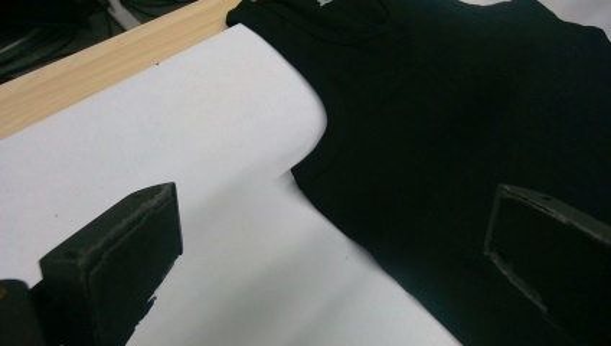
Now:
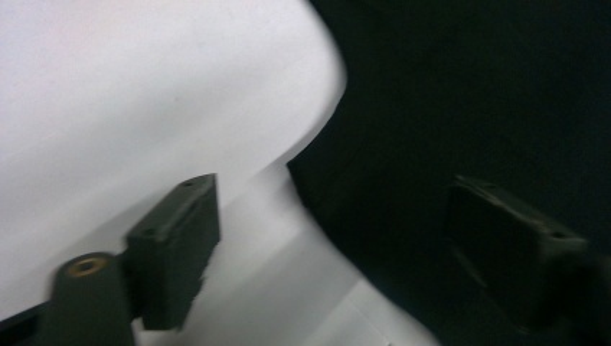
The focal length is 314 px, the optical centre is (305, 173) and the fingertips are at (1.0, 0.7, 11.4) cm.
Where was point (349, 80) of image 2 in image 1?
[328, 120]
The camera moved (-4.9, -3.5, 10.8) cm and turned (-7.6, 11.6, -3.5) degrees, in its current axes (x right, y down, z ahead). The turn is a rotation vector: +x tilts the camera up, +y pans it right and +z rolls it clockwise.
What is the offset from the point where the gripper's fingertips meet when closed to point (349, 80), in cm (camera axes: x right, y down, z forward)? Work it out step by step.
Match in image 1: (328, 120)
Lens distortion: small
With the camera's turn undone = (328, 120) rotated by (7.6, -11.6, 3.5) degrees = (268, 75)
Shift in x = 268 - 349 = -81 px
Pixels from centre = 268 - 305 = -37 px
Depth = (focal length × move right - pixels from centre × move ahead) / shift = (314 × (-4.9) - (-37) × 10.8) / (-81) = (-1538.6 - (-399.6)) / (-81) = -1139 / (-81) = 14.1 cm
Right of the camera = (x - centre x) × depth / focal length = (349 - 305) × 14.1 / 314 = 2.0 cm
Down from the camera = (y - centre y) × depth / focal length = (80 - 173) × 14.1 / 314 = -4.2 cm
From the fingertips = (right, down, depth) - fingertips = (2.0, -4.2, 14.1) - (1.0, 0.7, 11.4) = (1.0, -4.9, 2.7) cm
Between the fingers? no
